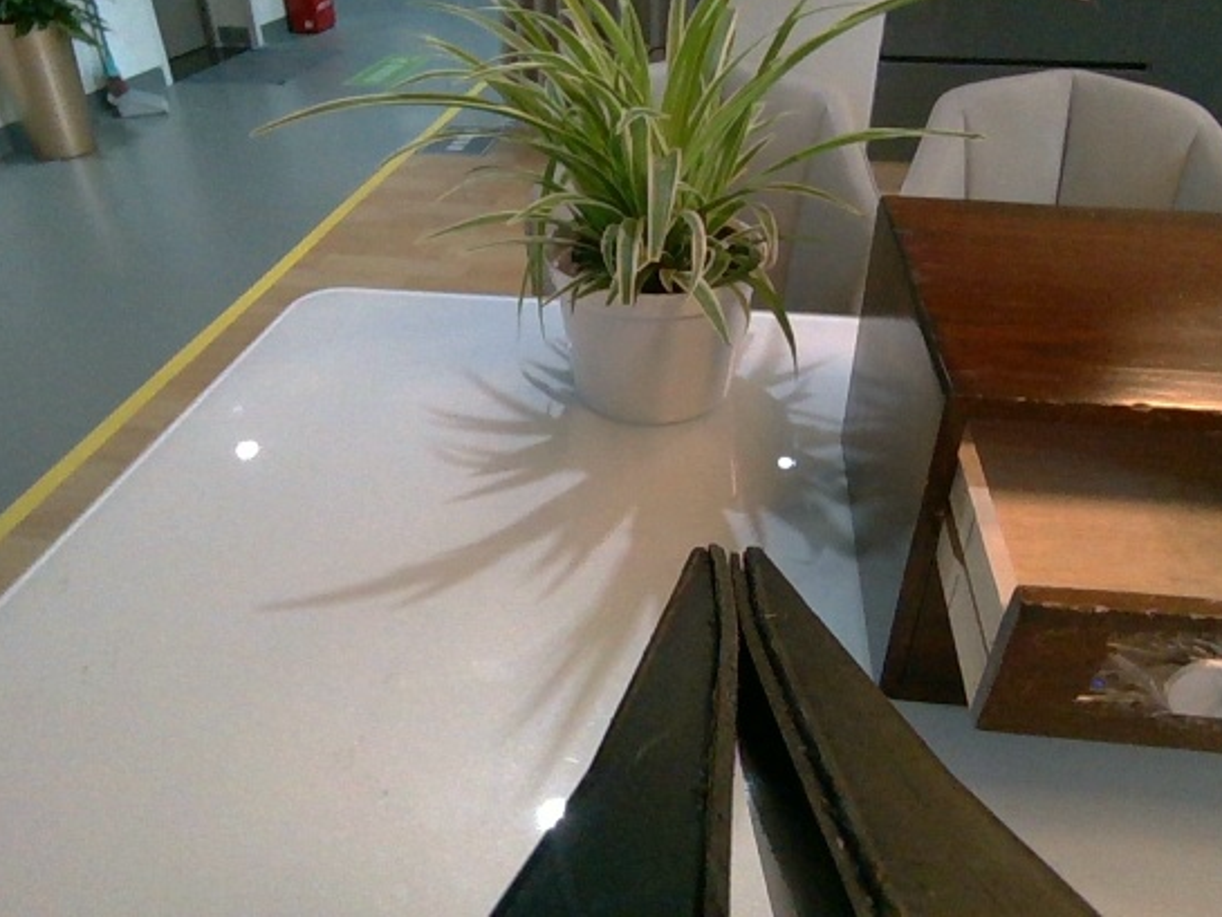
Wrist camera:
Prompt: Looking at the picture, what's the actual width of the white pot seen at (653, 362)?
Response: 13.1 cm.

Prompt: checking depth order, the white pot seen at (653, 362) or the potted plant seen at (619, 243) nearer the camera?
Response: The potted plant.

